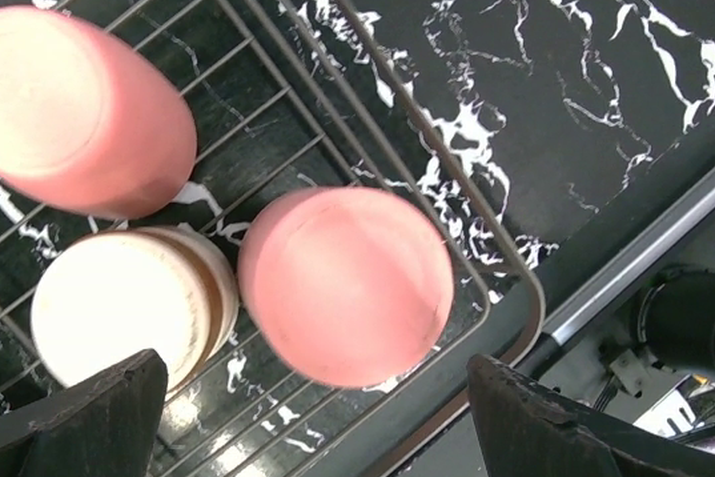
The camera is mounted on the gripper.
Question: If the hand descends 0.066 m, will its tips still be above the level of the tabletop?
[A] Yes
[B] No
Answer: A

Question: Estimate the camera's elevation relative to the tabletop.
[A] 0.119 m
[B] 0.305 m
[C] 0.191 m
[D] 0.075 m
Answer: B

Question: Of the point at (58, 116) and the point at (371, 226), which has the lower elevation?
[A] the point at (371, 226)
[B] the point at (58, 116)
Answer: B

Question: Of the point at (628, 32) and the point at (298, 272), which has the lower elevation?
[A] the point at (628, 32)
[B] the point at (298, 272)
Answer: A

